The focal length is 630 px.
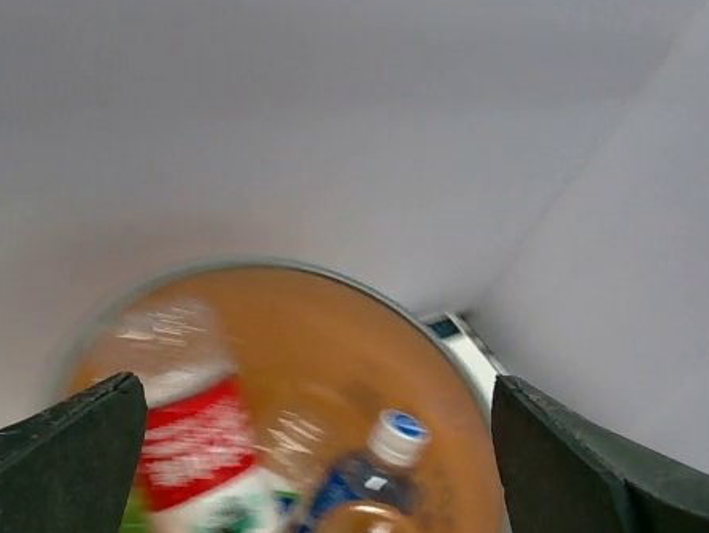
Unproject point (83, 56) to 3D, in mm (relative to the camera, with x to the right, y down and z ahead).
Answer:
(-129, -99, 300)

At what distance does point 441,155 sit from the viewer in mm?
540

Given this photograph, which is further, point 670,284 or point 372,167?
point 670,284

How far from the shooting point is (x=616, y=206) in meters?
0.674

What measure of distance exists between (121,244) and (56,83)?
0.395ft

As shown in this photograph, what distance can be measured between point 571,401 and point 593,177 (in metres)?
0.266

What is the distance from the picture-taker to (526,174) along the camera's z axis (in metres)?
0.650

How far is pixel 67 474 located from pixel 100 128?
26.6 centimetres

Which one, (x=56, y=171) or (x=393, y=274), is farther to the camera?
(x=393, y=274)

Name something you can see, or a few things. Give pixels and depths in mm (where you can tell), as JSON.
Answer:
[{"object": "clear blue-labelled bottle", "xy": [363, 471]}, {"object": "red-labelled bottle", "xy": [204, 468], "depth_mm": 279}]

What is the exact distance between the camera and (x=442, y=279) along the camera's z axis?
72.0 cm

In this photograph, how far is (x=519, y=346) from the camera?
2.604 ft

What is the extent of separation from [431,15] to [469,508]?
30.7 centimetres

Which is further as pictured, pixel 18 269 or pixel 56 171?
pixel 18 269

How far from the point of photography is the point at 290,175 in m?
0.446

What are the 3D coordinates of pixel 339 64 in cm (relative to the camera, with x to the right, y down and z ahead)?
(-1.0, -12.5, 40.0)

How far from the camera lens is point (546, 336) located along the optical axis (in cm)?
76.1

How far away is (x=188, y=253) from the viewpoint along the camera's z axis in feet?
1.447
